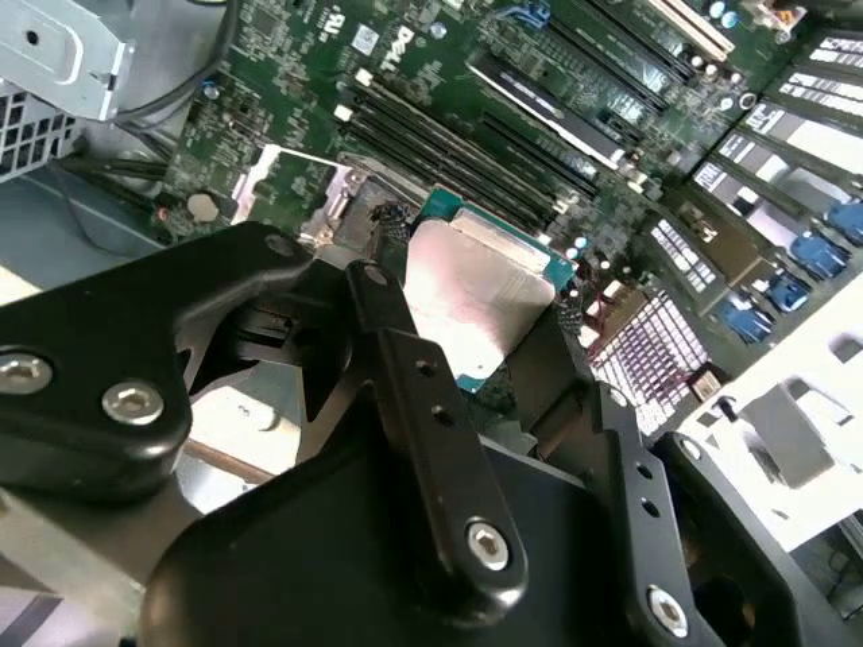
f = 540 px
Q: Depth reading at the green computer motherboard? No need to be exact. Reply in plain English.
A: The z-distance from the camera to the green computer motherboard is 257 mm.
